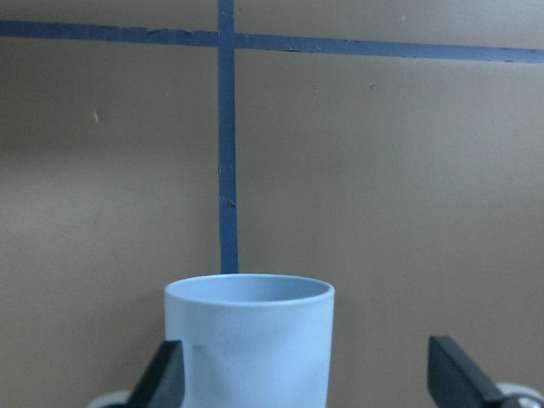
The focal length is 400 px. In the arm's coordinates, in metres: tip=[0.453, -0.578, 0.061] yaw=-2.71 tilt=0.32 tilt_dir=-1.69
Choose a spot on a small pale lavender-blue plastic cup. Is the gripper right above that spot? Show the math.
Small pale lavender-blue plastic cup: pixel (253, 331)
Where the gripper would land: (303, 347)
Error right in the image ≈ -0.021 m
Error up in the image ≈ 0.009 m
Image right, in the arm's axes = (cos(yaw), sin(yaw)) = (cos(-2.71), sin(-2.71)) = (-0.908, -0.418)
Image up, in the arm's axes = (-sin(yaw), cos(yaw)) = (0.418, -0.908)
Move = error right · image right + error up · image up = -0.021 · (-0.908, -0.418) + 0.009 · (0.418, -0.908) = (0.023, 0.001) m
New position = tip + move = (0.453, -0.578) + (0.023, 0.001) = (0.476, -0.577) m
Distance to move = √(0.023² + 0.001²) = 0.023 m
Lined up (within 0.02 m)? 0.023 ≥ 0.02, so no
